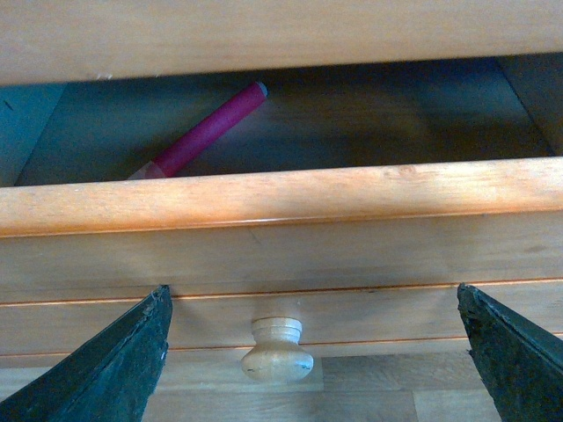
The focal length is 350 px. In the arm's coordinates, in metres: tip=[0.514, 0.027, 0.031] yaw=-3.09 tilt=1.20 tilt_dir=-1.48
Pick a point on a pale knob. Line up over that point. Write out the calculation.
Pale knob: at (277, 349)
Where the gripper would land: (309, 293)
Gap right in the picture ≈ -0.010 m
Gap up in the picture ≈ -0.013 m
Picture right, in the arm's axes = (cos(yaw), sin(yaw)) = (cos(-3.09), sin(-3.09)) = (-0.999, -0.052)
Picture up, in the arm's axes = (-sin(yaw), cos(yaw)) = (0.052, -0.999)
Move = gap right × picture right + gap up × picture up = -0.010 × (-0.999, -0.052) + (-0.013) × (0.052, -0.999) = (0.009, 0.014) m
Target = tip + move = (0.514, 0.027) + (0.009, 0.014) = (0.523, 0.041) m
Distance to move = √(0.009² + 0.014²) = 0.017 m
Lined up already (within 0.02 m)? 0.017 < 0.02, so yes
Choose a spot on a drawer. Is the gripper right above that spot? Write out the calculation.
Drawer: at (281, 198)
Where the gripper would land: (309, 293)
Gap right in the picture ≈ -0.004 m
Gap up in the picture ≈ 0.001 m
Picture right, in the arm's axes = (cos(yaw), sin(yaw)) = (cos(-3.09), sin(-3.09)) = (-0.999, -0.052)
Picture up, in the arm's axes = (-sin(yaw), cos(yaw)) = (0.052, -0.999)
Move = gap right × picture right + gap up × picture up = -0.004 × (-0.999, -0.052) + 0.001 × (0.052, -0.999) = (0.004, -0.001) m
Target = tip + move = (0.514, 0.027) + (0.004, -0.001) = (0.518, 0.026) m
Distance to move = √(0.004² + (-0.001)²) = 0.004 m
Lined up (within 0.02 m)? 0.004 < 0.02, so yes
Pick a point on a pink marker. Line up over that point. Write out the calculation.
Pink marker: at (207, 130)
Where the gripper would land: (309, 293)
Gap right in the picture ≈ -0.059 m
Gap up in the picture ≈ 0.131 m
Picture right, in the arm's axes = (cos(yaw), sin(yaw)) = (cos(-3.09), sin(-3.09)) = (-0.999, -0.052)
Picture up, in the arm's axes = (-sin(yaw), cos(yaw)) = (0.052, -0.999)
Move = gap right × picture right + gap up × picture up = -0.059 × (-0.999, -0.052) + 0.131 × (0.052, -0.999) = (0.066, -0.128) m
Target = tip + move = (0.514, 0.027) + (0.066, -0.128) = (0.580, -0.101) m
Distance to move = √(0.066² + (-0.128)²) = 0.144 m
Lined up already (within 0.02 m)? 0.144 ≥ 0.02, so no
